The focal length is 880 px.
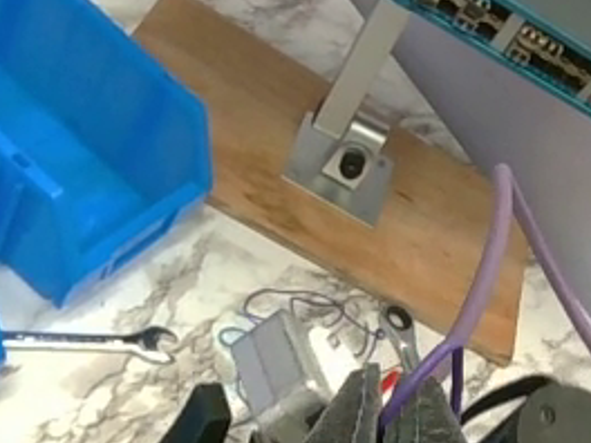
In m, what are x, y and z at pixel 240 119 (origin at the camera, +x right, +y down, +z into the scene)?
(-0.047, -0.091, 0.823)

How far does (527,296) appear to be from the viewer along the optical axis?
881 mm

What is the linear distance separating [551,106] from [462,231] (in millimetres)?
171

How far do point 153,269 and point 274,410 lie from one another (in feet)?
1.432

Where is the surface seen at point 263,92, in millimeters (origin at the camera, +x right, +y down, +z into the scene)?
(-28, -121, 860)

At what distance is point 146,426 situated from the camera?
62.1 cm

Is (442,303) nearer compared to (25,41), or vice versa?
(25,41)

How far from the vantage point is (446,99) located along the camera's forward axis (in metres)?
1.004

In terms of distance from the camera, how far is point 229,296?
718mm

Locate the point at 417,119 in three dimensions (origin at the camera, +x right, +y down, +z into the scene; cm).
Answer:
(13.6, -11.2, 97.0)

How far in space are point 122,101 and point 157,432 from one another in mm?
250

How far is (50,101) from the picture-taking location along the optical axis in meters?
0.737

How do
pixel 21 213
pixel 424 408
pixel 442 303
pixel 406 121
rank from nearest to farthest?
pixel 424 408, pixel 21 213, pixel 442 303, pixel 406 121

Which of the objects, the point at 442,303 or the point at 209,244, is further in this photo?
the point at 442,303

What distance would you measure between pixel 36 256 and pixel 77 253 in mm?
35

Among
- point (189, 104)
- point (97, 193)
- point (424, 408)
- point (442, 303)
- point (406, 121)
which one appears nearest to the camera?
point (424, 408)

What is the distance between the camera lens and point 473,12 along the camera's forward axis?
1.813 feet

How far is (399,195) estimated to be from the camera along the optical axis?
2.826 feet

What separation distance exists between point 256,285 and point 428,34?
1.362 ft

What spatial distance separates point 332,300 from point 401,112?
0.288 m

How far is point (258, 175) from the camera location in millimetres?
793

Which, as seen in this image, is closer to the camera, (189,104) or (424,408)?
(424,408)

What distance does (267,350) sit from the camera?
0.997ft
